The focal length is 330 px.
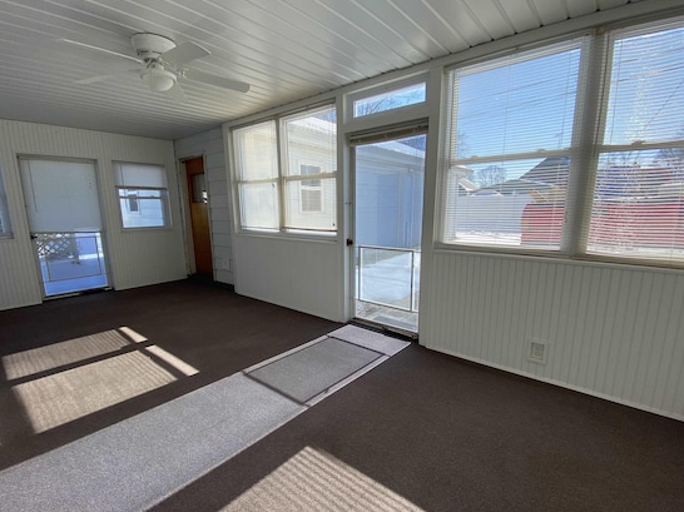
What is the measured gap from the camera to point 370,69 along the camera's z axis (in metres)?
3.03

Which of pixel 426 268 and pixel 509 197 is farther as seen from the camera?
pixel 426 268

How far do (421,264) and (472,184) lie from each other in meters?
0.84

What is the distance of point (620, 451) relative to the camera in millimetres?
1860

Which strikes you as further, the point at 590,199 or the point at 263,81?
the point at 263,81

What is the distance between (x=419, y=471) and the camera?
1712 millimetres

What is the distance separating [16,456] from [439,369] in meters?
2.83

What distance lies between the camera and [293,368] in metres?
2.79

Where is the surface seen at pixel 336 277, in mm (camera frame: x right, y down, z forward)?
(-65, 252, 3842)

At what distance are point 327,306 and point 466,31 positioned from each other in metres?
2.92

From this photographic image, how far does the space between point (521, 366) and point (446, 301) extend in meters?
0.78

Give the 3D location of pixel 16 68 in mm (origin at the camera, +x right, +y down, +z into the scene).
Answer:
(-2719, -1569, 2777)

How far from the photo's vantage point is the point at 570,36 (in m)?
2.28

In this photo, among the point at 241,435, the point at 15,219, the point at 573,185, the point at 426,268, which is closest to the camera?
the point at 241,435

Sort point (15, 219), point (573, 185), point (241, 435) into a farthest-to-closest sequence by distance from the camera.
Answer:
1. point (15, 219)
2. point (573, 185)
3. point (241, 435)

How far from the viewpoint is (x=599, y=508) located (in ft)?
4.93

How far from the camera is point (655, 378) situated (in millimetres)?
2175

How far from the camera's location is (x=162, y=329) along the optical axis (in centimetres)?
369

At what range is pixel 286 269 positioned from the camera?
440cm

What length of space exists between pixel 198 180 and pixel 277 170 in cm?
238

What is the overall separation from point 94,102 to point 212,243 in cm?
266

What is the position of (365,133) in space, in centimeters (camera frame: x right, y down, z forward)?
(24, -125, 342)

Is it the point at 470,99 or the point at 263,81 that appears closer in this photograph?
the point at 470,99
